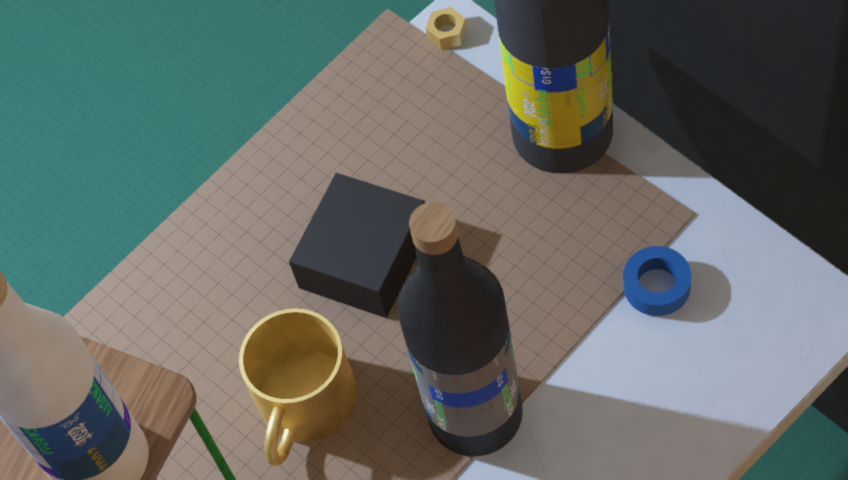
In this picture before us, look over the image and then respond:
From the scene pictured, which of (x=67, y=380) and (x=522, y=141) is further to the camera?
(x=522, y=141)

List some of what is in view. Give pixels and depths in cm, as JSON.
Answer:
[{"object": "mug", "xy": [293, 371], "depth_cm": 138.5}]

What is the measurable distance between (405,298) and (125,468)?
26.2 centimetres

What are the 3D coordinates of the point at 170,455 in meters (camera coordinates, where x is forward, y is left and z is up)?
(1.366, 0.204, -0.173)

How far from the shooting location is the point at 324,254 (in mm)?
1386

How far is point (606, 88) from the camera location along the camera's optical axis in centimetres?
138.6

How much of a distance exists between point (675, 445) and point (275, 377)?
0.327 metres

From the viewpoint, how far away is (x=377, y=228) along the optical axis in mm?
1392

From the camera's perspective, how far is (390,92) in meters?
1.517

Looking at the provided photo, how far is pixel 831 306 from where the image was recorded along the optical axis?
1.364 m

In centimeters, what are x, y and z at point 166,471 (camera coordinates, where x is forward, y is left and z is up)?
(135.9, 20.6, -18.5)

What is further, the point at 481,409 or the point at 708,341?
the point at 708,341

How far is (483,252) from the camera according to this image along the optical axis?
4.673 ft

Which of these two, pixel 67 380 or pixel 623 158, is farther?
pixel 623 158

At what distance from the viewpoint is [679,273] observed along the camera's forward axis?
137.1 cm

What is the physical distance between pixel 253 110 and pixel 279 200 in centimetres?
85.8

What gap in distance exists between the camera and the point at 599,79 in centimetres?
136.0

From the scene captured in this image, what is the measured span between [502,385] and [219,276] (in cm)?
31.0
